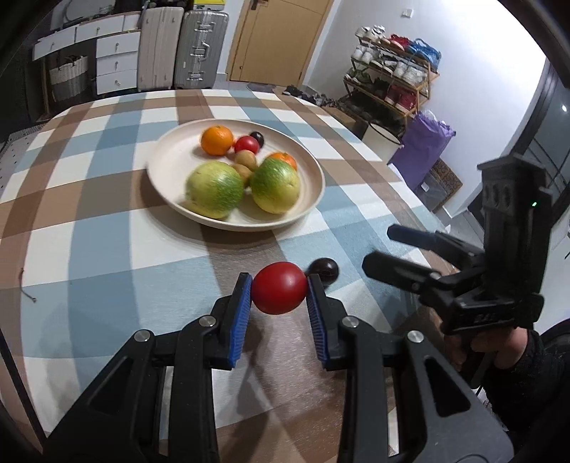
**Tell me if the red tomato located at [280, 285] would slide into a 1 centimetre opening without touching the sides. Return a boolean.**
false

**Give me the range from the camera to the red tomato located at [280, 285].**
11.2 centimetres or so.

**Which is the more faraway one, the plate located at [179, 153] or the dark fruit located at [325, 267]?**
I think the plate.

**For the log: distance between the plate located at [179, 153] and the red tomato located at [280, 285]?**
I get 20.7 centimetres.

